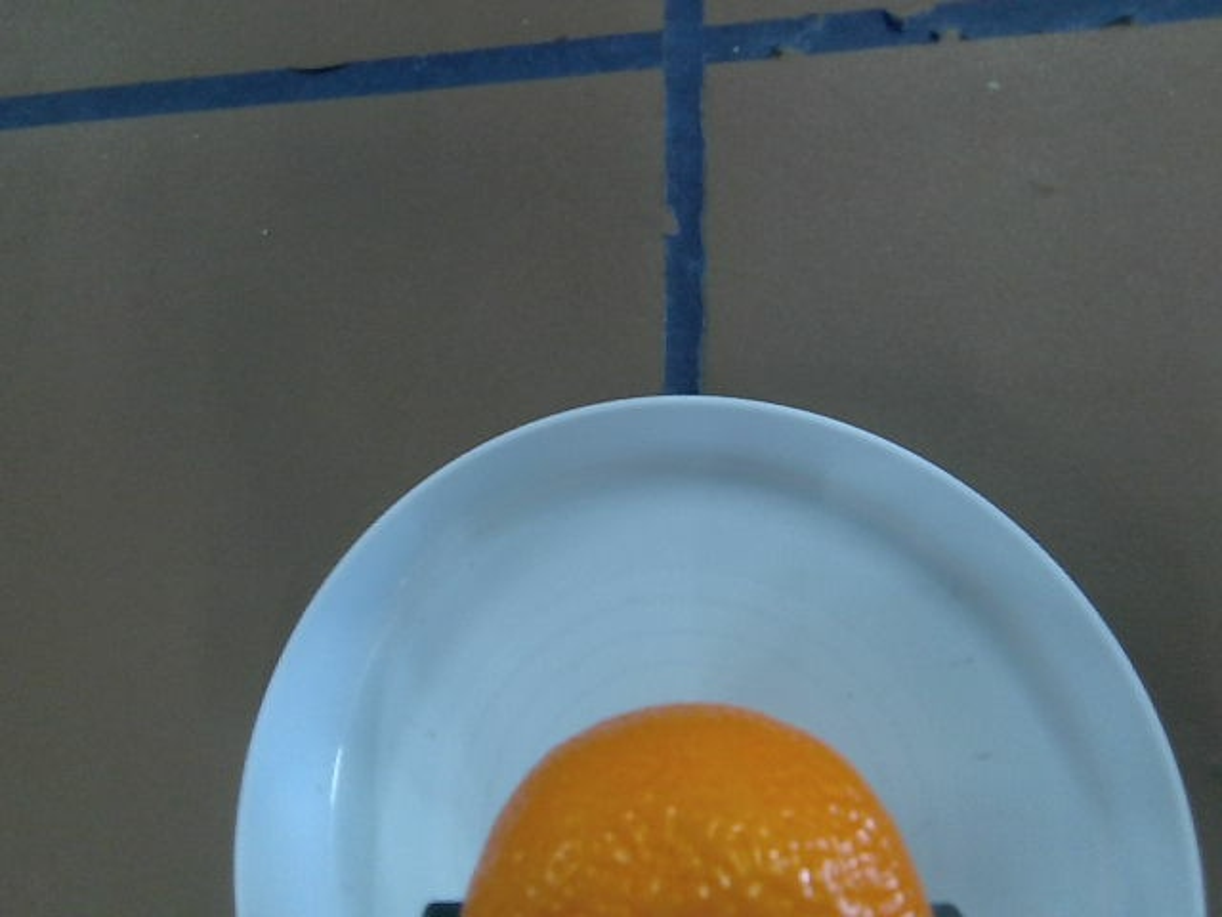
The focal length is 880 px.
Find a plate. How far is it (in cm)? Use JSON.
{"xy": [638, 553], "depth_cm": 19.7}
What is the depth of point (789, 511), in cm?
19.1
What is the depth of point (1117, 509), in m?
0.185
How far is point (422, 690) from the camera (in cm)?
20.2
